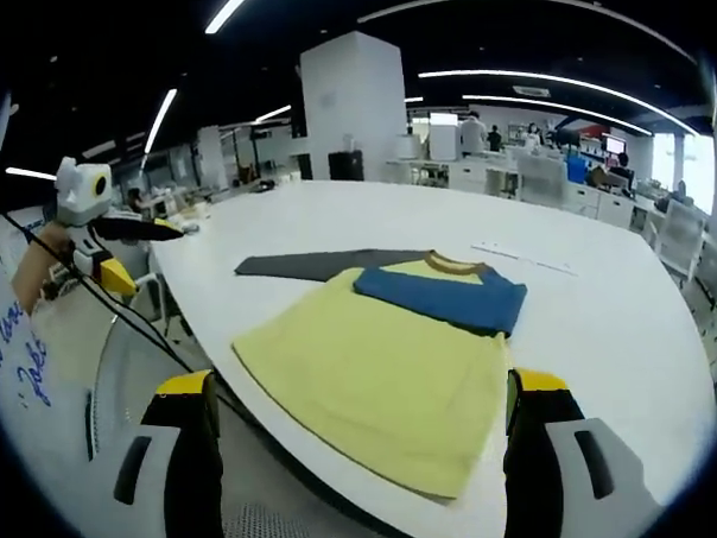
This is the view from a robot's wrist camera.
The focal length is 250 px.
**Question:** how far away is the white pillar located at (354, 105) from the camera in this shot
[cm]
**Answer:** 256.7 cm from the camera.

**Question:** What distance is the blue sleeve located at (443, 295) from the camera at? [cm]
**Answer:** It's 41.4 cm away.

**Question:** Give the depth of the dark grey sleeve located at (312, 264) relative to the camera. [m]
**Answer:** About 0.569 m.

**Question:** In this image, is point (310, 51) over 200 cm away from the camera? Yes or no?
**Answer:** Yes.

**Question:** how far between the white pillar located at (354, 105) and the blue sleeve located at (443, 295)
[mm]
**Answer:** I get 2961 mm.

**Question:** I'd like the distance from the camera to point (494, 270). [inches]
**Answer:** Around 18.2 in.

